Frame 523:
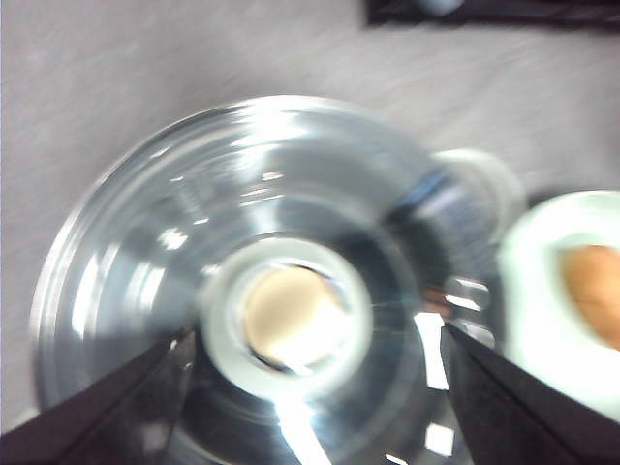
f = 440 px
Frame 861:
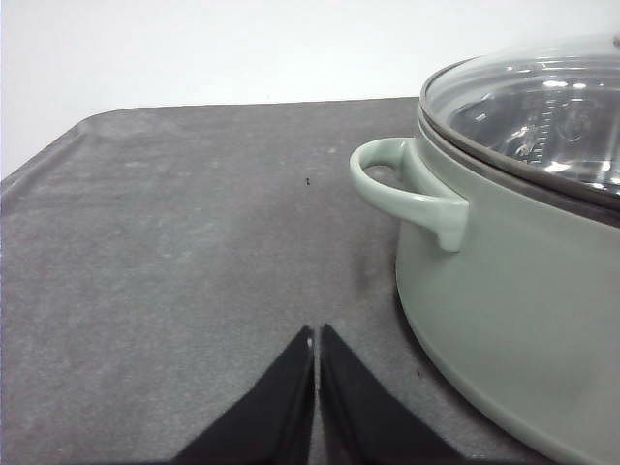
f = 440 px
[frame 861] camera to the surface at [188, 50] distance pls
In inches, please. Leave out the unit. 26.8
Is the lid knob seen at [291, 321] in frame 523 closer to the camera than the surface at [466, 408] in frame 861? Yes
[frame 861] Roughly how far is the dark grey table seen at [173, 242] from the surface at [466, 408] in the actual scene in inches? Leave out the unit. 10.7
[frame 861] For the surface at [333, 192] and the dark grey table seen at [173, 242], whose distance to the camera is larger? surface at [333, 192]
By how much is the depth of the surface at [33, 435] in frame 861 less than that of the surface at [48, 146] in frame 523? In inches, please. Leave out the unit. 5.3
